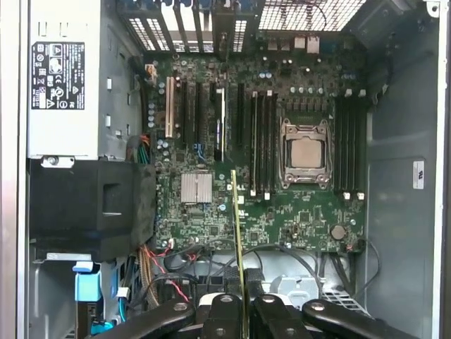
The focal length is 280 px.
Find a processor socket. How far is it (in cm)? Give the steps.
Position in the image: (306, 160)
Edges: (305, 126), (305, 182)
Span in the image = 182 - 126 = 56 px
Real span ≈ 8.2 cm
Depth = focal length × real span / span in the image = 280 × 8.2 / 56 = 41.0 cm
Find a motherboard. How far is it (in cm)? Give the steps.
Position in the image: (277, 118)
Edges: (152, 149), (364, 144)
Span in the image = √((364 - 152)² + (149 - 144)²) = 212 px
Real span ≈ 31.0 cm
Depth = focal length × real span / span in the image = 280 × 31.0 / 212 = 40.9 cm
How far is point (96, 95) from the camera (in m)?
0.263
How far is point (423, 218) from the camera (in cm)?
29.2
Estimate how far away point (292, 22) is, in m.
0.351
